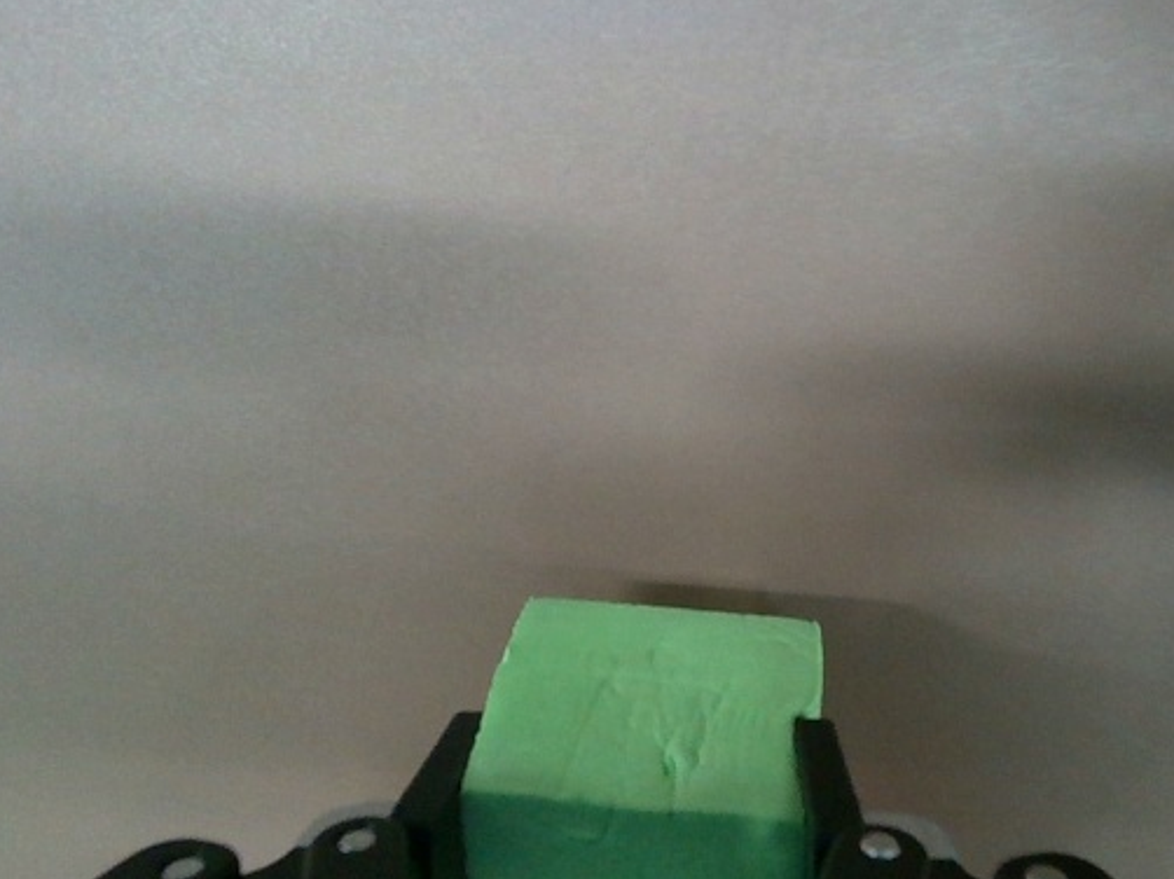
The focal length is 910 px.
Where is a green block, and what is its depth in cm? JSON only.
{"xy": [632, 800], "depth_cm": 12.9}
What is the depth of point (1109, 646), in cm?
21.2
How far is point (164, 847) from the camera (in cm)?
10.8
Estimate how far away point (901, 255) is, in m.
0.187
